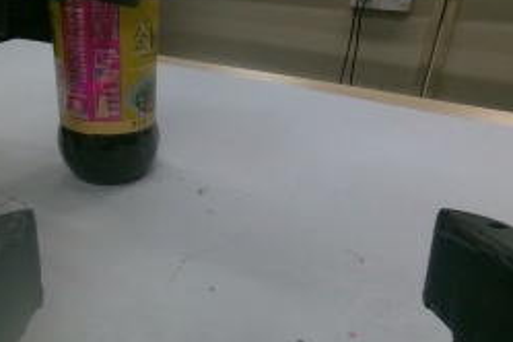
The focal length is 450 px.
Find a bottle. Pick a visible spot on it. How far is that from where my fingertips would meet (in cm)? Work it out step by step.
Where the fingertips would meet: pixel (228, 225), depth ~ 11.2 cm
Bottle: pixel (104, 29), depth ~ 23.8 cm
Ahead = object depth - fingertip depth = 23.8 - 11.2 = 12.6 cm
Right of the fingertips ~ -5.6 cm
Down from the fingertips ~ -9.7 cm
Total distance = sqrt(ahead**2 + right**2 + down**2) = sqrt(12.6**2 + (-5.6)**2 + (-9.7)**2) = 16.9 cm
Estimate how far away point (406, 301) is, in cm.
19.6
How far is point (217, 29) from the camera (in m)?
1.576
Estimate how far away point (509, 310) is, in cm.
7.4
